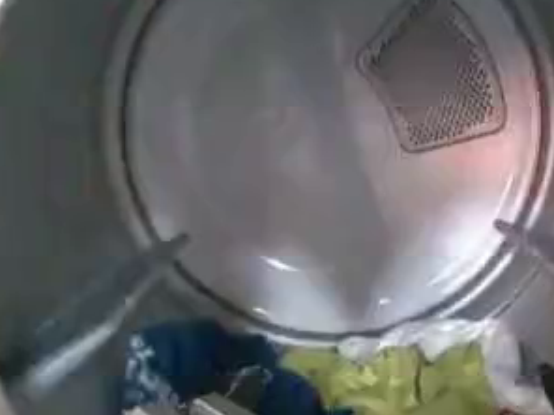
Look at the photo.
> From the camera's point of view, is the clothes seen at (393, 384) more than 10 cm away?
no
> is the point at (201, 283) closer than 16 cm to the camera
yes
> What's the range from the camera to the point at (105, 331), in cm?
8
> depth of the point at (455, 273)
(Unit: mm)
106
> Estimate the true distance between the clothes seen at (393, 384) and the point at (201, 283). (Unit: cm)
4
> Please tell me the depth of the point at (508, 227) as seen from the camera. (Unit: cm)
10
